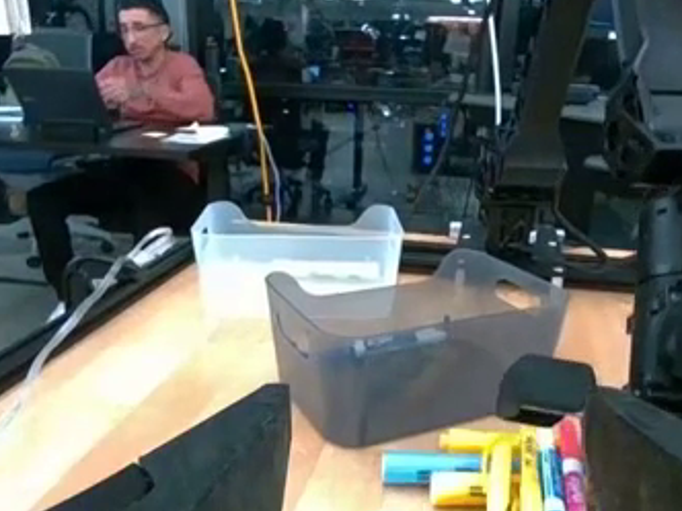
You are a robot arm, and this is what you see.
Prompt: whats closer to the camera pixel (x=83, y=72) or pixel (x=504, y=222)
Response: pixel (x=504, y=222)

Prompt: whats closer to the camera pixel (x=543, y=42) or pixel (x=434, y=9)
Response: pixel (x=543, y=42)

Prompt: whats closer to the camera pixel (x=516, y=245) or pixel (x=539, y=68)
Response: pixel (x=539, y=68)

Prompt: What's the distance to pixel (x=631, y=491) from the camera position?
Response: approx. 85 mm

